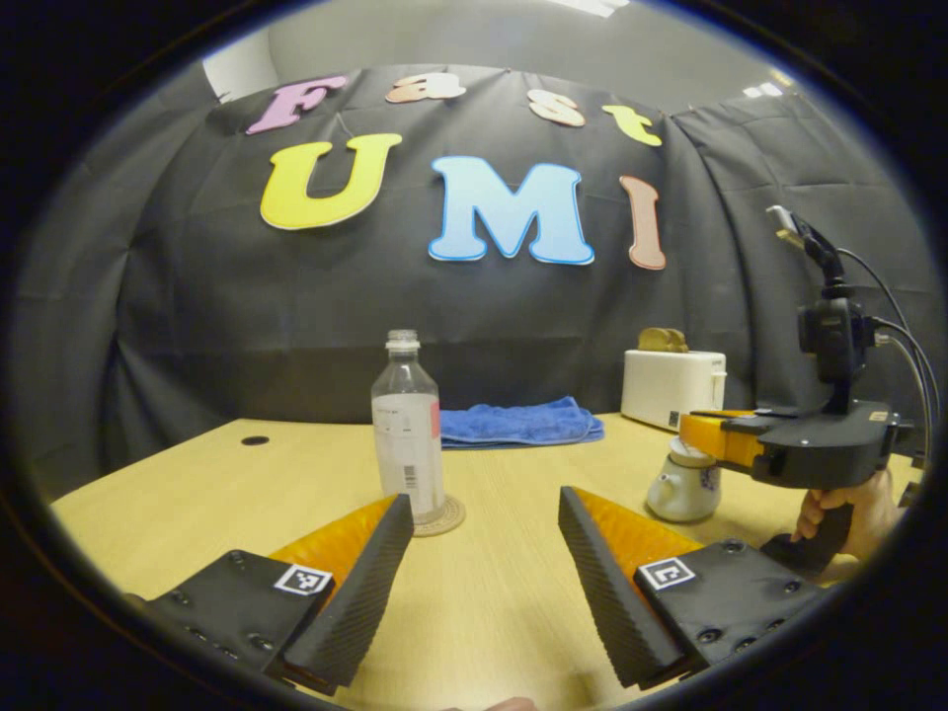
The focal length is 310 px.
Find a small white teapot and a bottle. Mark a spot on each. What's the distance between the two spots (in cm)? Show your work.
Small white teapot: at (682, 497), depth ≈ 22.2 cm
Bottle: at (406, 391), depth ≈ 28.2 cm
Gap in the image plane ≈ 28.1 cm
Depth gap = 28.2 - 22.2 = 6.0 cm
Straight-line distance = sqrt(gap in the image plane^2 + depth gap^2) = sqrt(28.1^2 + 6.0^2) = 28.7 cm
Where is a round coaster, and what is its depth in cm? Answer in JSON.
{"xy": [445, 521], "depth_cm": 29.1}
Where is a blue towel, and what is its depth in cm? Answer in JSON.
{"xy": [555, 423], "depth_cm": 58.1}
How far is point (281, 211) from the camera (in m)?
0.569
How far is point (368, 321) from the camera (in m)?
0.630
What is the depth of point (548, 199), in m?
0.661
